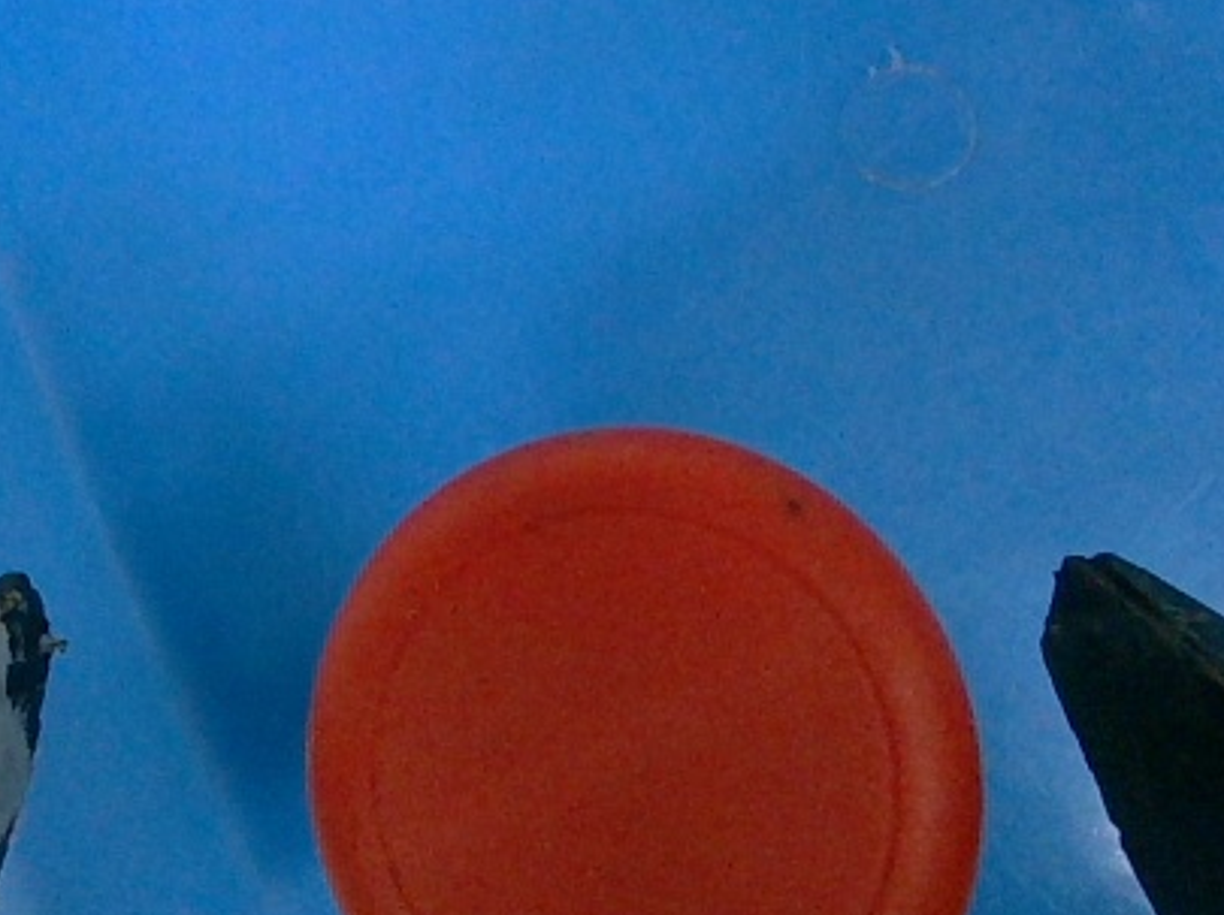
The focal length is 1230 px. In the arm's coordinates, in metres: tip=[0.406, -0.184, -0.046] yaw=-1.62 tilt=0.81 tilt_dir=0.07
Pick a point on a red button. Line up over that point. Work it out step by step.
Red button: pixel (648, 753)
Spot straight below the gripper: (560, 614)
Error right in the image ≈ 0.006 m
Error up in the image ≈ -0.009 m
Image right, in the arm's axes = (cos(yaw), sin(yaw)) = (cos(-1.62), sin(-1.62)) = (-0.049, -0.999)
Image up, in the arm's axes = (-sin(yaw), cos(yaw)) = (0.999, -0.049)
Move = error right × image right + error up × image up = 0.006 × (-0.049, -0.999) + (-0.009) × (0.999, -0.049) = (-0.009, -0.006) m
New position = tip + move = (0.406, -0.184) + (-0.009, -0.006) = (0.397, -0.190) m
Distance to move = √((-0.009)² + (-0.006)²) = 0.011 m
Already lined up (within 0.02 m)? 0.011 < 0.02, so yes
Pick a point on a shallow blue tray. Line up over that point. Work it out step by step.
Shallow blue tray: pixel (252, 52)
Spot straight below the gripper: (560, 614)
Error right in the image ≈ -0.040 m
Error up in the image ≈ 0.078 m
Image right, in the arm's axes = (cos(yaw), sin(yaw)) = (cos(-1.62), sin(-1.62)) = (-0.049, -0.999)
Image up, in the arm's axes = (-sin(yaw), cos(yaw)) = (0.999, -0.049)
Move = error right × image right + error up × image up = -0.040 × (-0.049, -0.999) + 0.078 × (0.999, -0.049) = (0.080, 0.036) m
New position = tip + move = (0.406, -0.184) + (0.080, 0.036) = (0.486, -0.148) m
Distance to move = √(0.080² + 0.036²) = 0.088 m
Already lined up (within 0.02 m)? 0.088 ≥ 0.02, so no
